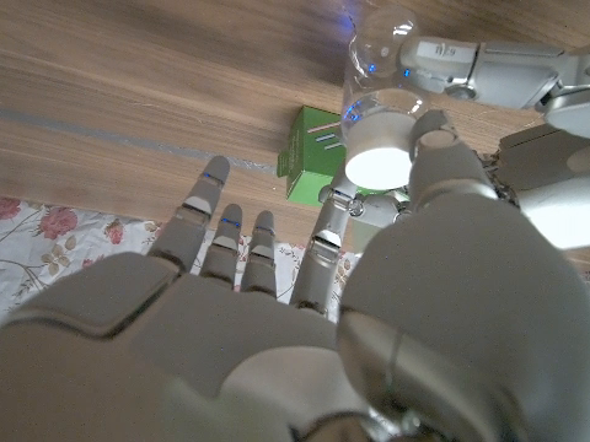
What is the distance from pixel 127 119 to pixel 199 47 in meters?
0.134

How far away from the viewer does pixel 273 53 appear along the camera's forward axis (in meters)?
0.236

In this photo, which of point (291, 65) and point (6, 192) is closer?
point (291, 65)

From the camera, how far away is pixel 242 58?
0.240 m

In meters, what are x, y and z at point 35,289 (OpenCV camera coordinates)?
(-0.449, 0.109, 0.456)

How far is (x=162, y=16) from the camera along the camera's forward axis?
0.212 meters

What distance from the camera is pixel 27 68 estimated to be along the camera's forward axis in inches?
9.91

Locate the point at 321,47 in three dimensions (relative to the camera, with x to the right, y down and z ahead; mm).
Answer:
(22, -132, 231)

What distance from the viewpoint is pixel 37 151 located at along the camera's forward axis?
0.360 metres

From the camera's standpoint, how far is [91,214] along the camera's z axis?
1.713ft

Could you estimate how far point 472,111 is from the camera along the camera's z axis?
28.4cm

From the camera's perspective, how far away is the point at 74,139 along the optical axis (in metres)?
0.337

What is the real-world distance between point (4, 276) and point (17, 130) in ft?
0.888

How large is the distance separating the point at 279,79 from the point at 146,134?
0.179 m

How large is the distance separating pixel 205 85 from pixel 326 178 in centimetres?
14.3

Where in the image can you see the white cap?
[377,156]

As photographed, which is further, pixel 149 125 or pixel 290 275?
pixel 290 275

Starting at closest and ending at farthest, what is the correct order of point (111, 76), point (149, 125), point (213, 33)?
1. point (213, 33)
2. point (111, 76)
3. point (149, 125)
